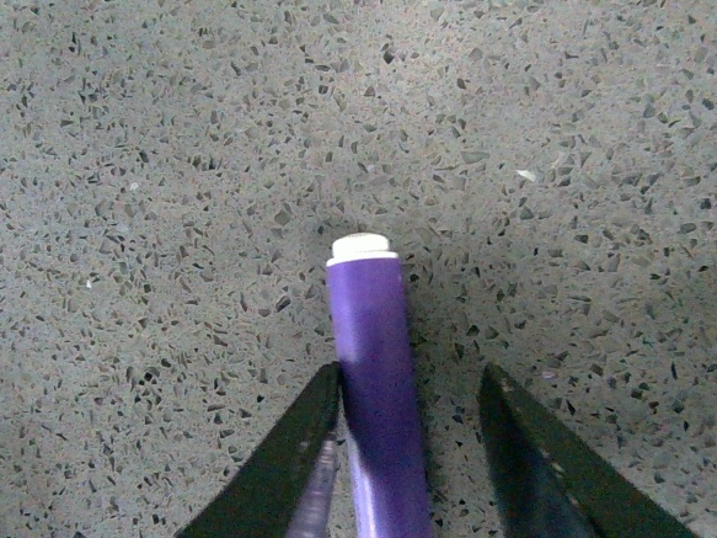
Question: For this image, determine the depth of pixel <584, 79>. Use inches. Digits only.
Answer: 4.2

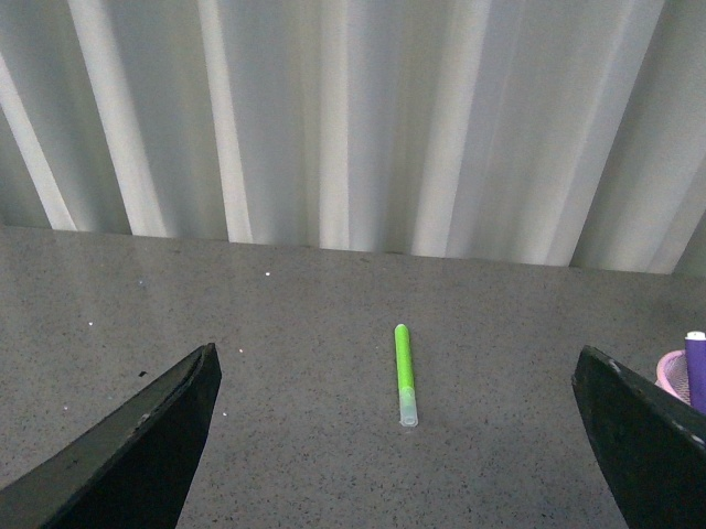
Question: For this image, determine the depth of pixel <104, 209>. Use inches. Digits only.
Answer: 28.6

